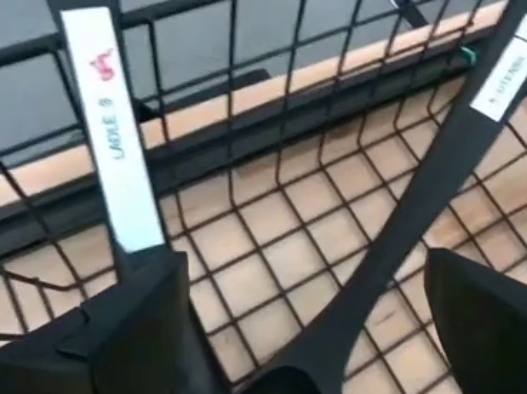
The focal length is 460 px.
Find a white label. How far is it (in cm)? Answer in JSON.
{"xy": [109, 144], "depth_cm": 13.0}
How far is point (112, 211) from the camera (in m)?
0.13
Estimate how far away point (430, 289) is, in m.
0.10
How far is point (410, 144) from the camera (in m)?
0.28
